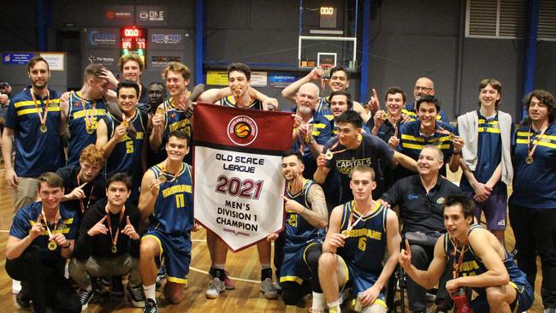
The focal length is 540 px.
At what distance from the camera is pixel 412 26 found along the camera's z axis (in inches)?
558

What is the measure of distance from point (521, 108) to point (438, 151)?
36.1 feet

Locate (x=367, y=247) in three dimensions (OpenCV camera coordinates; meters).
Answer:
(0.65, 0.67, 3.98)

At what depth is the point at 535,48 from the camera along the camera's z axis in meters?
13.9

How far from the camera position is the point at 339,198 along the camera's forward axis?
4.57 meters

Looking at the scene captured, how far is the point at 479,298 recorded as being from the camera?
355 centimetres

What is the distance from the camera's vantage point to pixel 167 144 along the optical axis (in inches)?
174

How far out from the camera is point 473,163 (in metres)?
4.66

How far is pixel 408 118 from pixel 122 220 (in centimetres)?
264

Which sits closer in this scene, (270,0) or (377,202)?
(377,202)

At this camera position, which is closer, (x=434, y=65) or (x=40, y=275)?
(x=40, y=275)

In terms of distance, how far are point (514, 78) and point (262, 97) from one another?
37.5 ft

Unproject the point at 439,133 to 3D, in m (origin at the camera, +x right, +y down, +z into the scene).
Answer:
(1.37, -0.19, 4.62)

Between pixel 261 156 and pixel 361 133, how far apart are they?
2.77ft

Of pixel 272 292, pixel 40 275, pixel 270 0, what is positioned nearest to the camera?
pixel 40 275

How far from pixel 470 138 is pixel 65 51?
1275 cm

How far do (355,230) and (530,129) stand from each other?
1.76 metres

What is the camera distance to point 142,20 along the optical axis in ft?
47.1

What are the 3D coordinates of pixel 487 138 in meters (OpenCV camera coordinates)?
(1.78, -0.16, 4.64)

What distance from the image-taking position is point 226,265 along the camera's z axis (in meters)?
5.51

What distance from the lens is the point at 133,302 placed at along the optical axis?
4363mm

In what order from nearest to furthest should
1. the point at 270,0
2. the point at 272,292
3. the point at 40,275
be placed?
the point at 40,275
the point at 272,292
the point at 270,0

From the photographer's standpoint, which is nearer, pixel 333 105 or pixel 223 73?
pixel 333 105
